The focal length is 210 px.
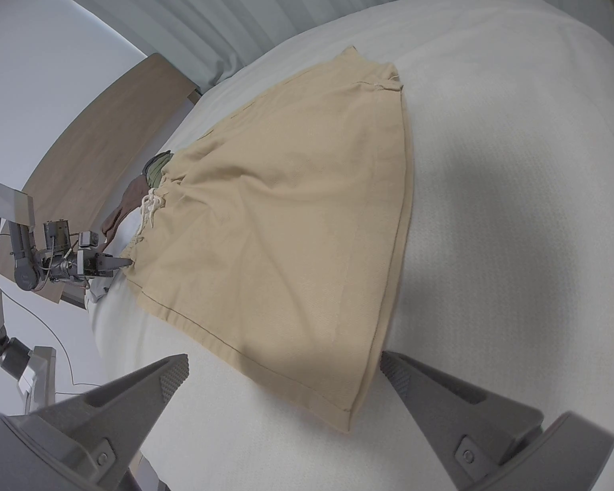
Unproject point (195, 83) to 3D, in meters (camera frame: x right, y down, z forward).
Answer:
(-0.689, -1.069, 1.014)

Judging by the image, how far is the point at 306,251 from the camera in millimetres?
125

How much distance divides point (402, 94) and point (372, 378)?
213 mm

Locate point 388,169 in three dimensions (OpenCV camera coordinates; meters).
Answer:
(0.052, -0.048, 0.124)

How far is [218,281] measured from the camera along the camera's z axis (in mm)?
163

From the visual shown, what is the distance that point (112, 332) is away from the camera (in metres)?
0.252

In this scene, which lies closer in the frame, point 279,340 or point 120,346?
point 279,340

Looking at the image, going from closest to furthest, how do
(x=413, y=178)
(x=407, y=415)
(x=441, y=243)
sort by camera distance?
(x=407, y=415), (x=441, y=243), (x=413, y=178)

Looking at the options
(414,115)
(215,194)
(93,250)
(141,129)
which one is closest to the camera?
(414,115)

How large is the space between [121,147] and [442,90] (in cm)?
126.7

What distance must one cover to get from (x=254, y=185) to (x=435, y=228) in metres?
0.146

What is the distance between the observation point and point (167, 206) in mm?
309

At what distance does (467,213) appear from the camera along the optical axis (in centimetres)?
9.4

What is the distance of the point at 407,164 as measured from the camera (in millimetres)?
122

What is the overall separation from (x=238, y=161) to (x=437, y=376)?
0.681 ft

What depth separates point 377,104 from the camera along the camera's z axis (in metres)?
0.144

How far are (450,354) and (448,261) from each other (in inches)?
1.68

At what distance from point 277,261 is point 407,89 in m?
0.193

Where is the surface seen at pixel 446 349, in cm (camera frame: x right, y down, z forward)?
(6.2, 4.4, 7.6)

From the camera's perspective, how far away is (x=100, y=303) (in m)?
0.369

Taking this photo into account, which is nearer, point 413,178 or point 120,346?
point 413,178

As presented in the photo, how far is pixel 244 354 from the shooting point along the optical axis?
119 millimetres

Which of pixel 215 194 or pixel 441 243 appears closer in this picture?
pixel 441 243
